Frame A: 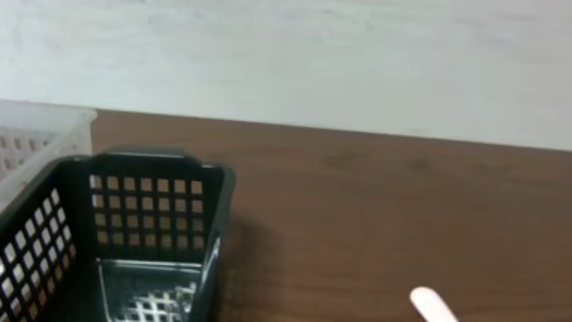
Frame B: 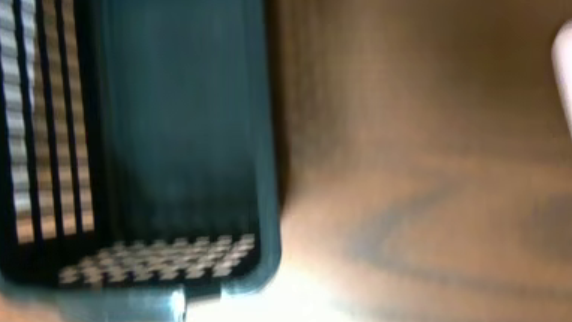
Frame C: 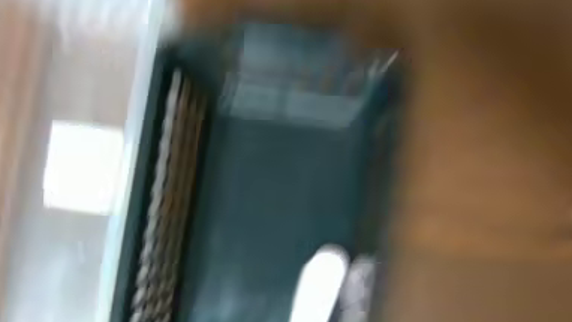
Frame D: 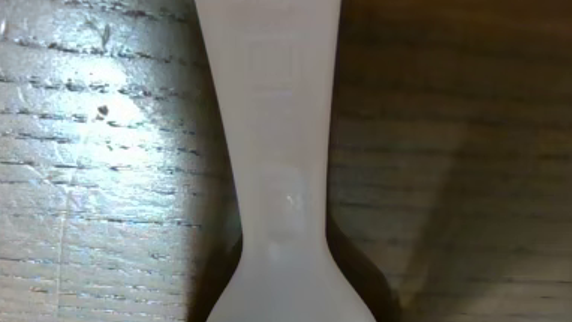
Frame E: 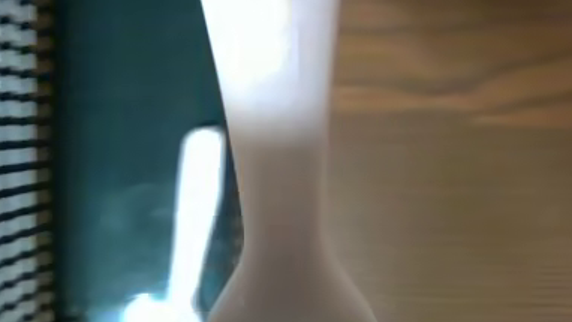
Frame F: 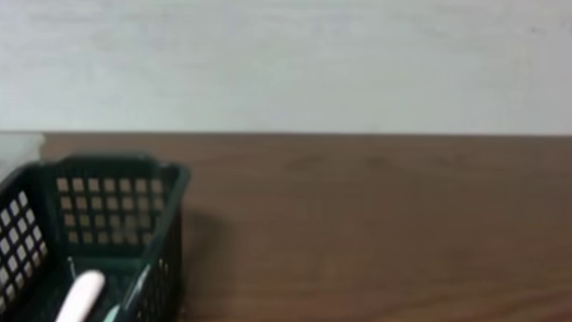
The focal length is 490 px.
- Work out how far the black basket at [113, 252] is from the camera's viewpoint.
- 39 cm
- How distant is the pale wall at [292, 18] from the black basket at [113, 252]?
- 32 cm
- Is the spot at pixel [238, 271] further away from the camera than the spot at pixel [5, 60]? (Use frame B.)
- no
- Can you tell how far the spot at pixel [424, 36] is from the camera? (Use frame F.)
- 55 cm
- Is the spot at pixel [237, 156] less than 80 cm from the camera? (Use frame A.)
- yes
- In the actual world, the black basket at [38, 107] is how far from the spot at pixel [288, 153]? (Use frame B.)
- 13 cm
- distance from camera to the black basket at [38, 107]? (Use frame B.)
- 25 cm
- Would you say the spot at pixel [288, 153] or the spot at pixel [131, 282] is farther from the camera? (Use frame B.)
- the spot at pixel [288, 153]
